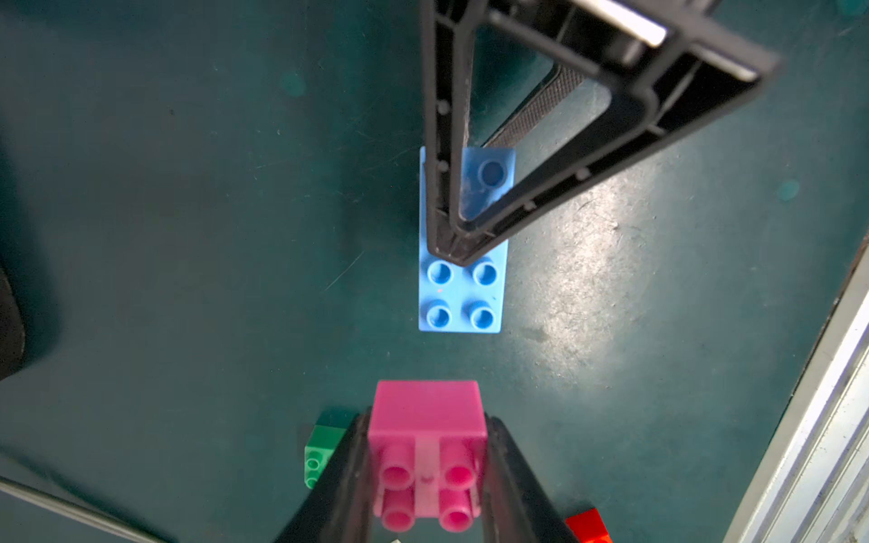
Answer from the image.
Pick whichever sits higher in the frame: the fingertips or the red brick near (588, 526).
The fingertips
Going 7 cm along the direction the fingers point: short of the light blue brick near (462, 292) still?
No
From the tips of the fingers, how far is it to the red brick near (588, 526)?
231 mm
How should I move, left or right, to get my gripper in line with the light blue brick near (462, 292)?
Right
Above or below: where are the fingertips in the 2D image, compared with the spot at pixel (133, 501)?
Above
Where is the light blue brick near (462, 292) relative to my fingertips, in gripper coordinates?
Right by 13 mm, up by 21 mm, forward by 46 mm
